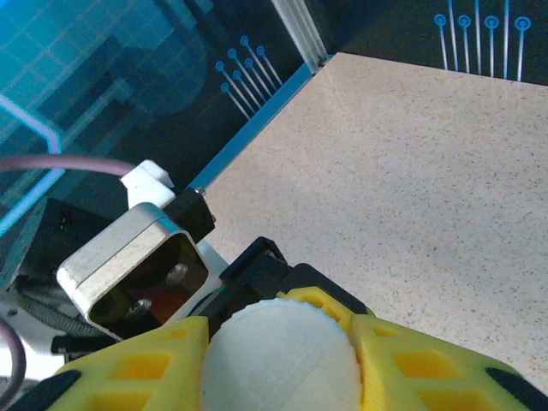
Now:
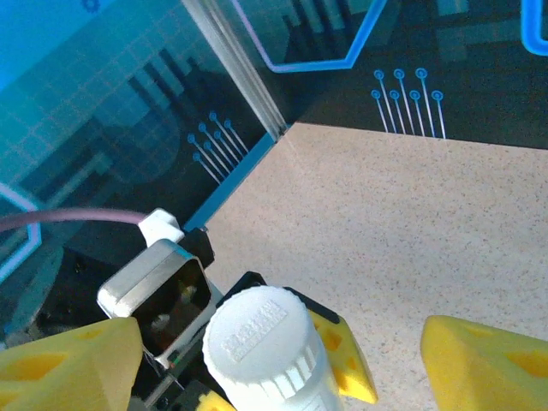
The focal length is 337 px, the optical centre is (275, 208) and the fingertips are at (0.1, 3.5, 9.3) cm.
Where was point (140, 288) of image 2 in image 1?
[107, 272]
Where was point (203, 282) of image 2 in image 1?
[196, 258]
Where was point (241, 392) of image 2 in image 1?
out of view
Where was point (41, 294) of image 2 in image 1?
[21, 252]
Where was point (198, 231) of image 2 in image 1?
[192, 191]
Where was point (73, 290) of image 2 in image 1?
[57, 249]
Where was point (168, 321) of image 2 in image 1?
[149, 308]
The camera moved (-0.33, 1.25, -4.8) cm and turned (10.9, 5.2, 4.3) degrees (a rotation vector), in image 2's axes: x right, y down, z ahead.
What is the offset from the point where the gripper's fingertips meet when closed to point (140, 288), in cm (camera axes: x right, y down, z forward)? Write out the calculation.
In image 1: (107, 272)
Lens distortion: small
Corrected for the turn = (107, 272) rotated by (-10.9, -5.2, -4.3) degrees = (63, 363)
Parallax in x = 63 - 140 = -77 px
Pixels from centre = 63 - 275 = -212 px
Depth = (focal length · move right - pixels from centre · move ahead) / parallax = (337 · (-0.33) - (-212) · (-4.8)) / (-77) = (-111.21 - 1017.6) / (-77) = -1128.81 / (-77) = 14.7 cm
Right of the camera = (x - centre x) · depth / focal length = (140 - 275) · 14.7 / 337 = -5.9 cm
Down from the camera = (y - centre y) · depth / focal length = (288 - 208) · 14.7 / 337 = 3.5 cm
From the fingertips = (right, down, depth) - fingertips = (-5.9, 3.5, 14.7) - (0.1, 3.5, 9.3) = (-6.0, 0.0, 5.4) cm
Between the fingers? no
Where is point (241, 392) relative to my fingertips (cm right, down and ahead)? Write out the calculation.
In image 1: out of view, so can't triangulate
Depth ≈ 10.6 cm
Right of the camera = (x - centre x) · depth / focal length = (241 - 275) · 10.6 / 337 = -1.1 cm
Down from the camera = (y - centre y) · depth / focal length = (392 - 208) · 10.6 / 337 = 5.8 cm
From the fingertips = (right, down, depth) - fingertips = (-1.1, 5.8, 10.6) - (0.1, 3.5, 9.3) = (-1.2, 2.3, 1.3) cm
Between the fingers? no
